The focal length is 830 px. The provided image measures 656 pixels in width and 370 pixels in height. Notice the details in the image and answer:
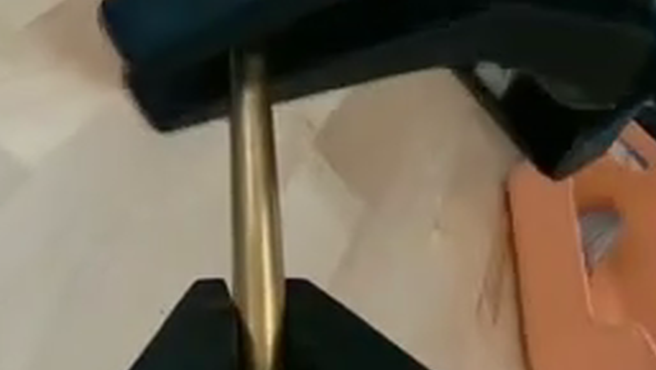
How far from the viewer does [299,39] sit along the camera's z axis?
0.389 ft

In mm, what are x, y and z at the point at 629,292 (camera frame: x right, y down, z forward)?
(206, 75, 629)

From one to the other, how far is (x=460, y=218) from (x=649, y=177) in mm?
174

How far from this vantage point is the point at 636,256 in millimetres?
637

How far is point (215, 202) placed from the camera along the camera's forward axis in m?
0.38

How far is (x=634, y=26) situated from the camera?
5.19 inches

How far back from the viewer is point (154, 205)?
347mm

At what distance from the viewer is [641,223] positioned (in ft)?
2.11

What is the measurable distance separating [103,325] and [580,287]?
0.31 meters

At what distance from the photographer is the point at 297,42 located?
0.12m

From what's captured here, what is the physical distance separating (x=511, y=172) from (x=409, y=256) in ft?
0.51

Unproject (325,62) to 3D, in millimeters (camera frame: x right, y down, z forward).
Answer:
(-1, -17, 119)

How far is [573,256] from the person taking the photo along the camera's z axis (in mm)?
522

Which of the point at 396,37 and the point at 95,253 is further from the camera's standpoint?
the point at 95,253

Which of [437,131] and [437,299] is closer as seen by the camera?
[437,299]
